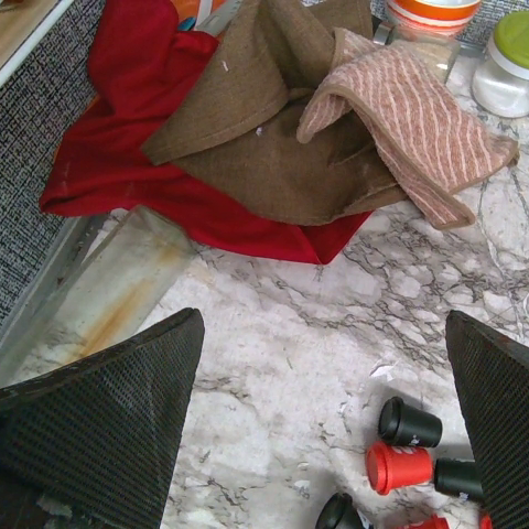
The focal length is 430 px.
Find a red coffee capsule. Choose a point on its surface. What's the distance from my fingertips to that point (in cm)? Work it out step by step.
Where the fingertips would meet: at (308, 318), depth ≈ 15.0 cm
Red coffee capsule: at (395, 467), depth ≈ 30.5 cm
Forward = object depth - fingertip depth = 30.5 - 15.0 = 15.5 cm
Right of the fingertips ≈ 5.5 cm
Down from the fingertips ≈ 12.6 cm
Distance = √(forward² + right² + down²) = √(15.5² + 5.5² + 12.6²) = 20.7 cm
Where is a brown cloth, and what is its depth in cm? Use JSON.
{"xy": [435, 148], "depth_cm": 40.6}
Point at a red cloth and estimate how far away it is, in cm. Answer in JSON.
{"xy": [144, 65], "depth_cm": 43.4}
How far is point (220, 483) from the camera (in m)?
0.32
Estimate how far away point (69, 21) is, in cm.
39.1
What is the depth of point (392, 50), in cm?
36.0
